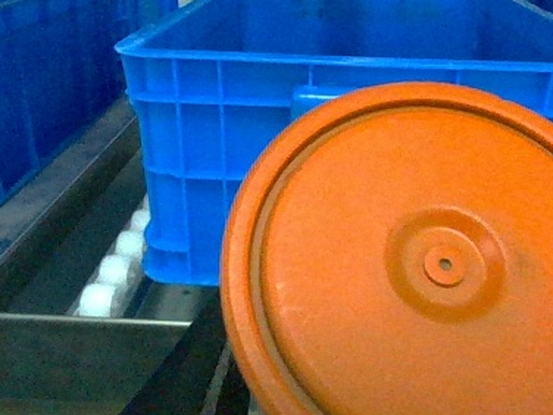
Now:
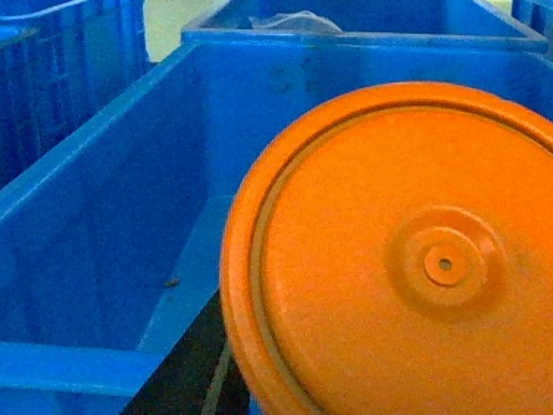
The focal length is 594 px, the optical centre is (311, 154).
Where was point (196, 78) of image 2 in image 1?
[238, 5]
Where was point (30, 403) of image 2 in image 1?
[205, 79]
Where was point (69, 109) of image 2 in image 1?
hidden
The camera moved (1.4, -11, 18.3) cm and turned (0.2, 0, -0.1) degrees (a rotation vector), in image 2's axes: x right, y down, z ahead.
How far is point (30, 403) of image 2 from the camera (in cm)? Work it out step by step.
Match in image 1: (205, 79)
Lens distortion: small
With the camera's turn undone = (205, 79) rotated by (-0.2, 0, 0.1) degrees = (205, 81)
Disparity in y = 81 - 403 = -322 px
Pixels from centre = 81 - 154 = -73 px
Depth = (focal length × move down - pixels from centre × move ahead) / disparity = (594 × (-11) - (-73) × 18.3) / (-322) = (-6534 - (-1335.9)) / (-322) = -5198.1 / (-322) = 16.1 cm
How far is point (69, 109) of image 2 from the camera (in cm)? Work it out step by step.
Match in image 1: hidden, so can't triangulate
Depth by eye ≈ 69.9 cm
